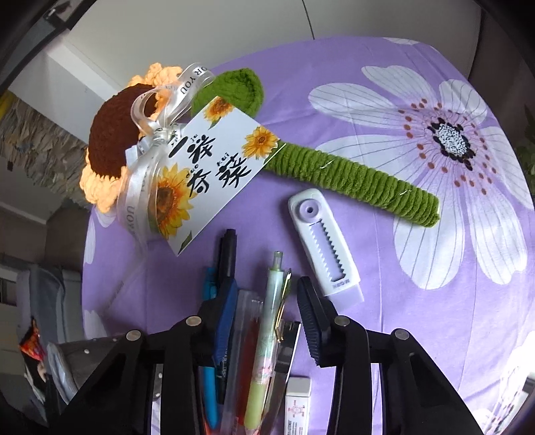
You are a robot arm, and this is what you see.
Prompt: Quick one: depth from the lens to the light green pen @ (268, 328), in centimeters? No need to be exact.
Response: It's about 11 centimeters away.

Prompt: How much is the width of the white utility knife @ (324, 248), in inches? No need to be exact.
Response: About 1 inch.

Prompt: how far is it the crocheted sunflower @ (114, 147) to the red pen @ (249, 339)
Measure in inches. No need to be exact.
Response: Close to 9 inches.

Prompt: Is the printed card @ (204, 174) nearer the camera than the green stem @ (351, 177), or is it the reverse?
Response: the green stem

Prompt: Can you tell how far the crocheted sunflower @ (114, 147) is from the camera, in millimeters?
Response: Roughly 163 millimeters from the viewpoint.

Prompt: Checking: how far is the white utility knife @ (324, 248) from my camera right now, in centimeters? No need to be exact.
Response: That's 12 centimeters.

